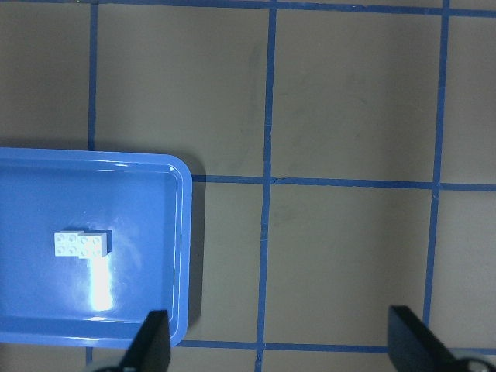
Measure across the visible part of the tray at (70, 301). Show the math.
Physical size ≈ 26.4 cm
Edges: (90, 346), (96, 152)
Size in the image = √((96 - 90)² + (346 - 152)²) = 194 px
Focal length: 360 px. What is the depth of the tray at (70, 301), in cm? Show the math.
Distance = focal length × physical size / size in the image = 360 × 26.4 / 194 = 49.0 cm
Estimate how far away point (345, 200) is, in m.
0.510
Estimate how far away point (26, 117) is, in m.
0.503
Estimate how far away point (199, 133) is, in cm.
50.3
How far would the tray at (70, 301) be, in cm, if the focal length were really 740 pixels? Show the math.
Distance = focal length × physical size / size in the image = 740 × 26.4 / 194 = 100.7 cm
